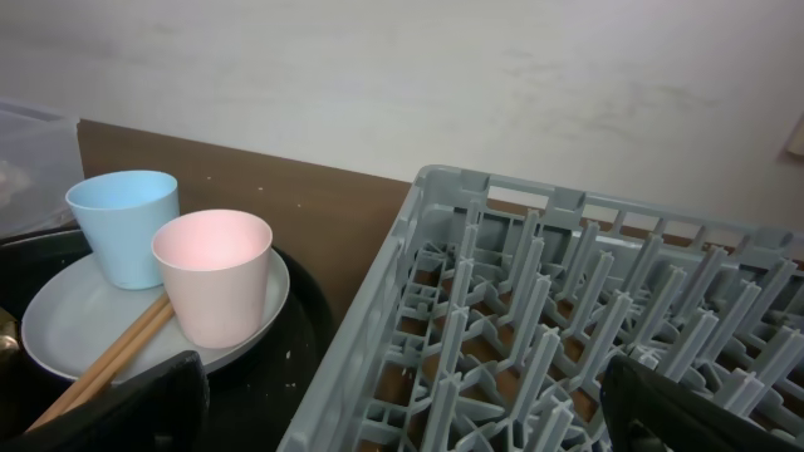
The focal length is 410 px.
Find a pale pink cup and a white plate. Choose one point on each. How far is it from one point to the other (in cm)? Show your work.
Pale pink cup: pixel (210, 246), depth ≈ 31.4 cm
White plate: pixel (82, 312), depth ≈ 32.2 cm
Difference across the image ≈ 11.9 cm
Depth difference = 32.2 − 31.4 = 0.8 cm
Straight-line distance = √(difference across the image² + depth difference²) = √(11.9² + 0.8²) = 11.9 cm
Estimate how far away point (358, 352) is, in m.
0.217
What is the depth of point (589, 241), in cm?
40.3
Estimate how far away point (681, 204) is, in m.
0.559
